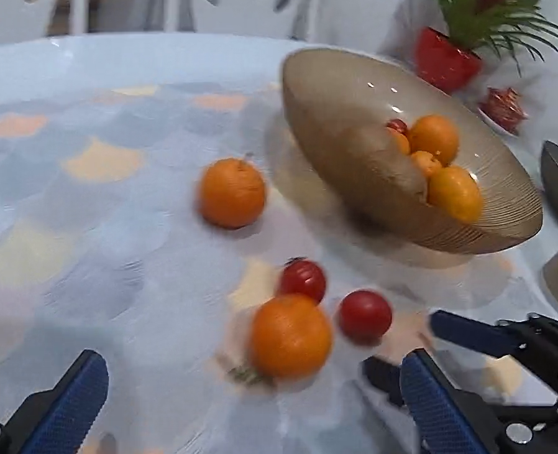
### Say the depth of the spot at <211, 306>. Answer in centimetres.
Roughly 20.3 centimetres.

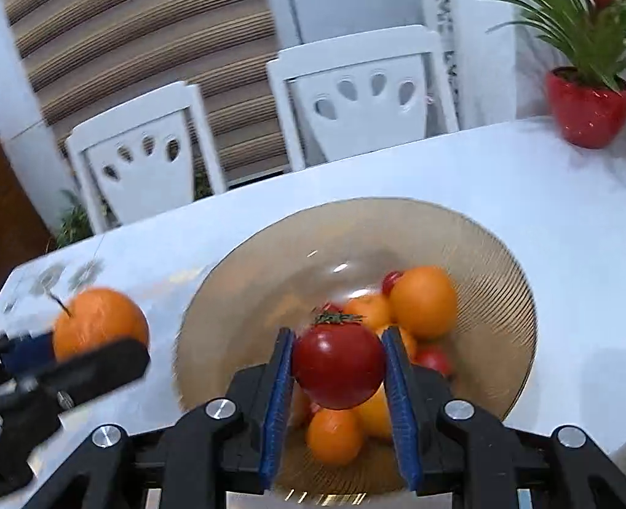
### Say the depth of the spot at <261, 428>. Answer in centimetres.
Roughly 7.5 centimetres.

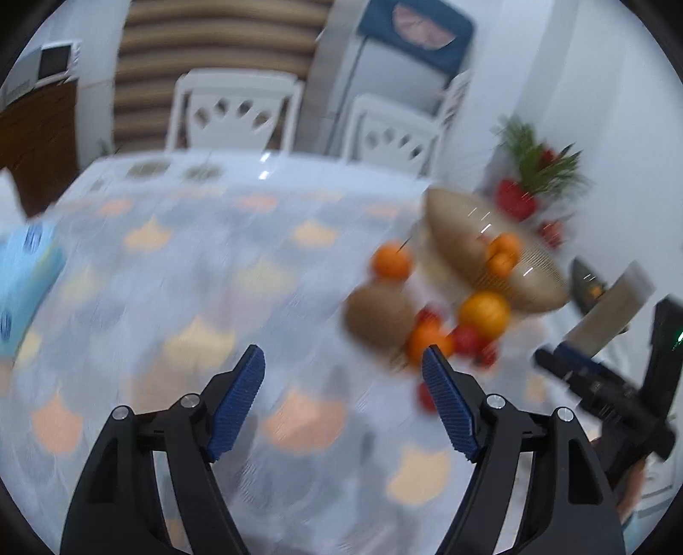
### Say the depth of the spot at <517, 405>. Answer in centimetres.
Roughly 20.8 centimetres.

